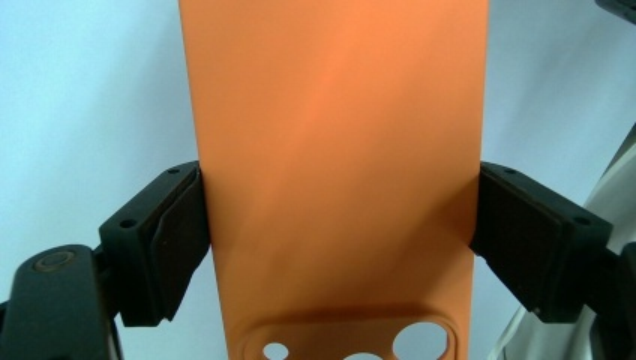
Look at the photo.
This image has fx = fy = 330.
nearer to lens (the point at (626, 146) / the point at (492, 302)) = The point at (492, 302).
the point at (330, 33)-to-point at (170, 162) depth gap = 8.4 cm.
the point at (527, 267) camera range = 7.0 cm.
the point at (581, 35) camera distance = 17.0 cm.
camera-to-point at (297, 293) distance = 8.8 cm.
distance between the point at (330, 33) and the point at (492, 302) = 18.2 cm.
